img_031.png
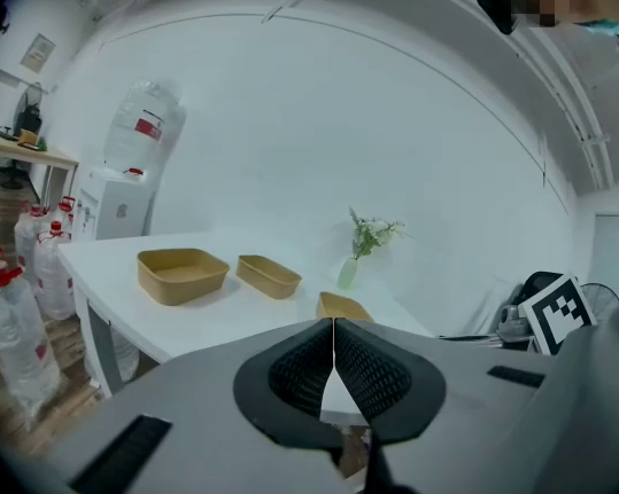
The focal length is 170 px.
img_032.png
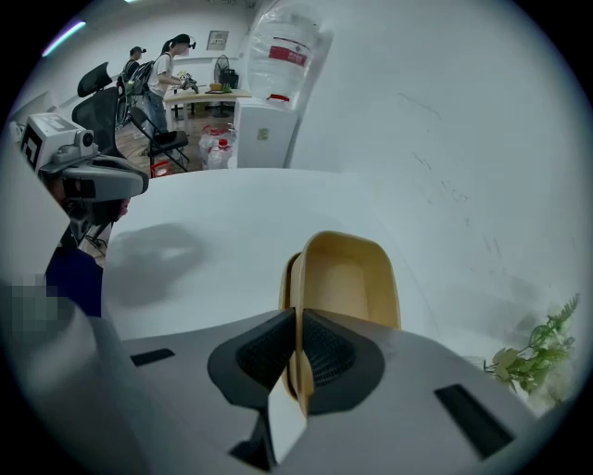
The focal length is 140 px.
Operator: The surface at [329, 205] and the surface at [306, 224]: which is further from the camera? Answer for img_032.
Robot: surface at [329, 205]
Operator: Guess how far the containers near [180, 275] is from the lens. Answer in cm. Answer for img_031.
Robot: 31.7
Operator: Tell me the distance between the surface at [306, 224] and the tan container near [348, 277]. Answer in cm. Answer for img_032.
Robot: 14.9
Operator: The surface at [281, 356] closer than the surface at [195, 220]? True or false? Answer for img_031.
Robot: true
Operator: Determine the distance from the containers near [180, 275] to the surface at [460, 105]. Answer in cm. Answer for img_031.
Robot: 155.3
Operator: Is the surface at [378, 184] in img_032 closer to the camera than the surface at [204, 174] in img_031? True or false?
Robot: true
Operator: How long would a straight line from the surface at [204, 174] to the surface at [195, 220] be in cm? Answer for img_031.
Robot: 22.0
